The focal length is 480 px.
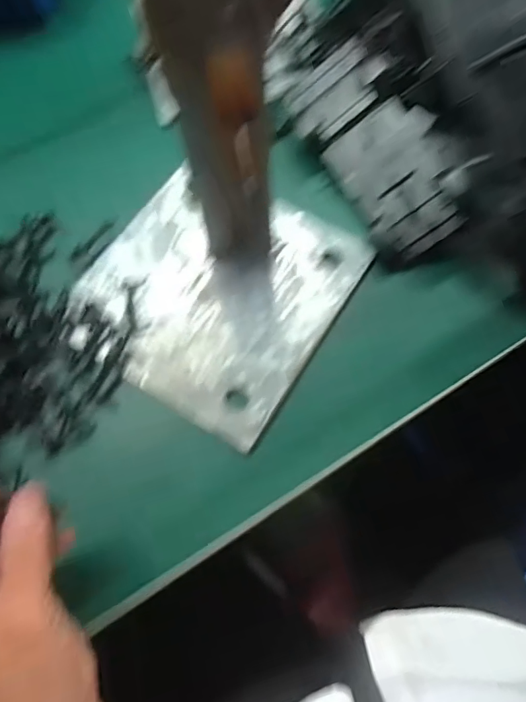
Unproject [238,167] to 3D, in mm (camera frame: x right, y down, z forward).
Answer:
(-14, -104, 272)

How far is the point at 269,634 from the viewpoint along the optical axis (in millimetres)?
540

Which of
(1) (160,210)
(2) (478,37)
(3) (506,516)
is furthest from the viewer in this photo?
(3) (506,516)

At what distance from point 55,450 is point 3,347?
3.51 inches

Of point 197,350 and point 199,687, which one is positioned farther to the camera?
point 199,687

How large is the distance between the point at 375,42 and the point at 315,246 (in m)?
0.187

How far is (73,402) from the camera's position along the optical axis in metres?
0.357

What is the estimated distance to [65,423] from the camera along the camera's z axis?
35.2cm

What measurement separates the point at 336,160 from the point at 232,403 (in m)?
0.238

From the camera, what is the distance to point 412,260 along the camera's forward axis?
0.397 meters

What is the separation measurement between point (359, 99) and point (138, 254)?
0.760 ft

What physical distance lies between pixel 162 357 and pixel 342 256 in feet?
0.551

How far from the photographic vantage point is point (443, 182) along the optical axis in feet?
1.241

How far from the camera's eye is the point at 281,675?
1.708 feet

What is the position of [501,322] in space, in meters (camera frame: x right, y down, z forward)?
(0.189, -0.023, 0.379)

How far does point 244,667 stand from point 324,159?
52.4cm

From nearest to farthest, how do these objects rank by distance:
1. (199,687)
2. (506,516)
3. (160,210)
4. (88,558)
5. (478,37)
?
(478,37) < (88,558) < (160,210) < (199,687) < (506,516)

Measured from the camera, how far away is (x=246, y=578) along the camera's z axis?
1.853 ft

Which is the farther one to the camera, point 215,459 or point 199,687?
point 199,687

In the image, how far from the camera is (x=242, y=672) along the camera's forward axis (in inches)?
20.14

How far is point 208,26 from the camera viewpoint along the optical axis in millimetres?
217

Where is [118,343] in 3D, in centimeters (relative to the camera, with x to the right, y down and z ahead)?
(-11.0, -0.6, 36.6)

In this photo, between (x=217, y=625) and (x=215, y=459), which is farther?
(x=217, y=625)
